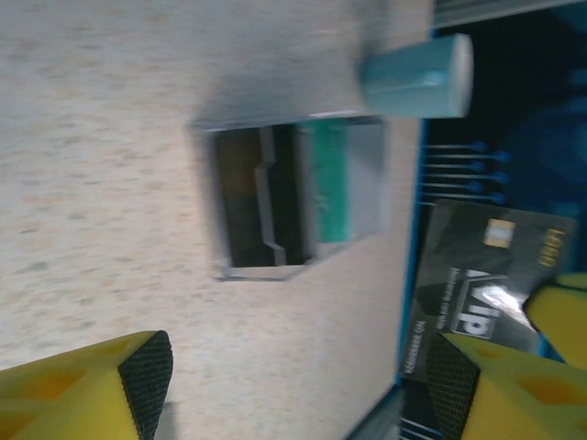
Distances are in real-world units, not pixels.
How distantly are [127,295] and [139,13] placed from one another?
149mm

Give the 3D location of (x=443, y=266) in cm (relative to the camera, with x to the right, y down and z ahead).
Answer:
(6.4, 2.0, 15.2)

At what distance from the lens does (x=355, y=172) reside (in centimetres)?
26.8

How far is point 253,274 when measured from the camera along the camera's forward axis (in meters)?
0.27

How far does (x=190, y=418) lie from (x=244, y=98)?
22.3 centimetres

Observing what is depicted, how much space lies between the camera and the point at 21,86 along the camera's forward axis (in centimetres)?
14.5

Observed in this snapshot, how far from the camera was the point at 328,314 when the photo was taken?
0.40 m

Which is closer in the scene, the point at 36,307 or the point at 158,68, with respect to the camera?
the point at 36,307

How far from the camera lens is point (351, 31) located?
381mm

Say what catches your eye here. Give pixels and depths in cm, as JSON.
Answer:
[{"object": "dark card", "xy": [472, 285], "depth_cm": 15.0}]

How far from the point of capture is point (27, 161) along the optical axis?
0.487 feet

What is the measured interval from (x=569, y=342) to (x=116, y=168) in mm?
213

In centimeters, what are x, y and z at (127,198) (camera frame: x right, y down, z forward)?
(-8.7, -1.1, 18.8)

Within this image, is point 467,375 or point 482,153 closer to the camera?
point 467,375

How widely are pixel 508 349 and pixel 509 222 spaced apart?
83 millimetres

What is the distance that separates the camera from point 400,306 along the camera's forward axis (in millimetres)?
633

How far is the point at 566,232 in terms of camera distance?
0.14 metres

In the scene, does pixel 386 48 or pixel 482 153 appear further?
pixel 482 153
